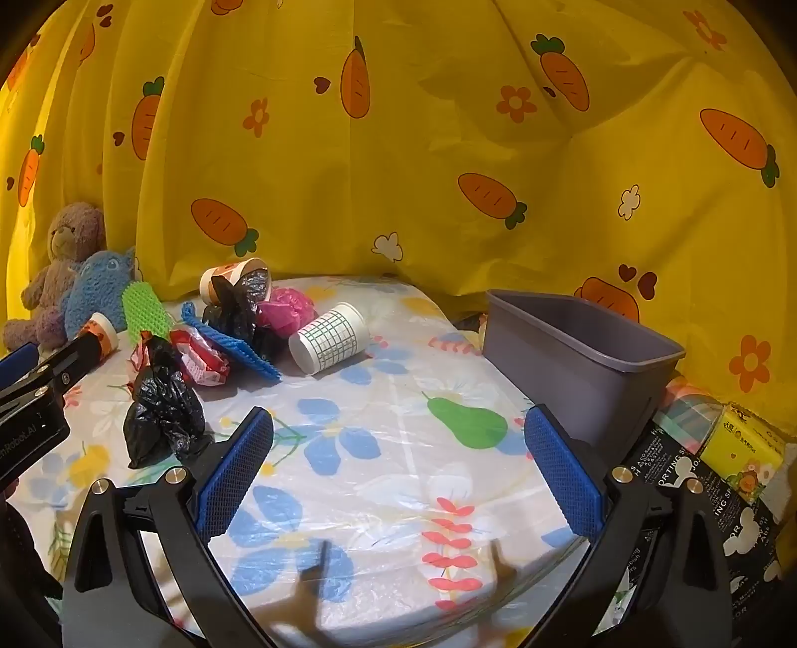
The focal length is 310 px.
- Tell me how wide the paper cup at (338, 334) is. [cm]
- I'd estimate 5.6cm.
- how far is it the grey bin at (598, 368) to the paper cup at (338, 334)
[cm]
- Close to 26.6cm.
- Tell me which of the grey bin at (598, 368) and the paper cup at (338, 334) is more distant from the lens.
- The farther one is the paper cup.
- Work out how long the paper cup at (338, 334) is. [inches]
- Around 3.6in, longest side.
